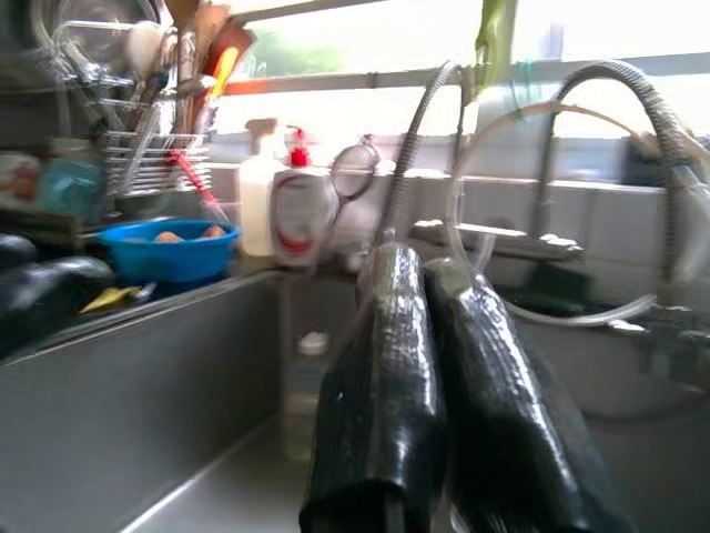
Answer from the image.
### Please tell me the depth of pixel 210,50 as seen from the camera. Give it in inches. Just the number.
25.3

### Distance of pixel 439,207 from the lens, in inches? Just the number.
21.0

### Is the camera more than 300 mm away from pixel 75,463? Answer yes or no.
Yes

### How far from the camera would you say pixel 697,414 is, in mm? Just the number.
398

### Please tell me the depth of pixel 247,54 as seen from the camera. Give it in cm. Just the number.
70.1

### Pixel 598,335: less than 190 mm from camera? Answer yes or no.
No

